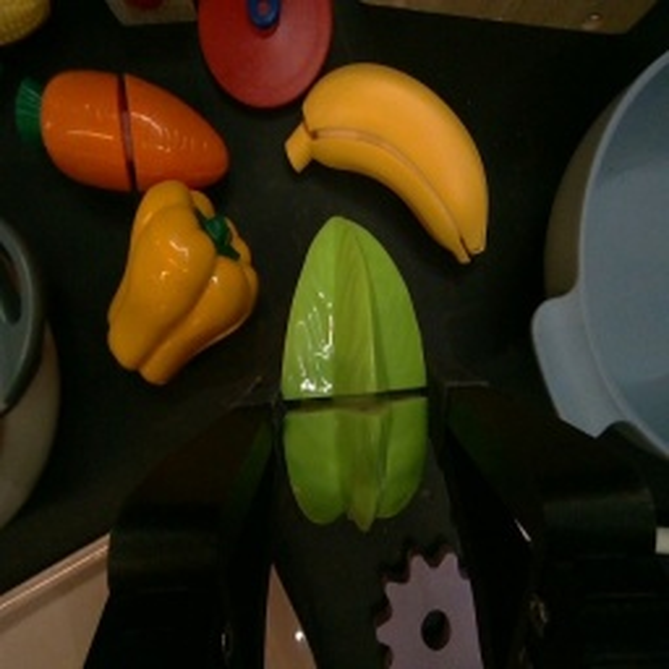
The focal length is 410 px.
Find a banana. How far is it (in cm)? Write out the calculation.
Location: (406, 145)
Edges: (306, 97), (486, 197)
Size in the image = √((486 − 306)² + (197 − 97)²) = 206 px
Actual size ≈ 8.3 cm
Depth = focal length × actual size ÷ size in the image = 410 × 8.3 ÷ 206 = 16.5 cm
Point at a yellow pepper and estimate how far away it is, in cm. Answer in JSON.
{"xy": [179, 275], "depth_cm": 14.4}
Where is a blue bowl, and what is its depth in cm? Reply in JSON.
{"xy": [615, 262], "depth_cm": 19.5}
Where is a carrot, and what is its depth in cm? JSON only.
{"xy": [116, 126], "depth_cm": 16.0}
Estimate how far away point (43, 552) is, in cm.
17.7
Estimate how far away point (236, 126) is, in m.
0.189
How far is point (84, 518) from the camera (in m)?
0.178
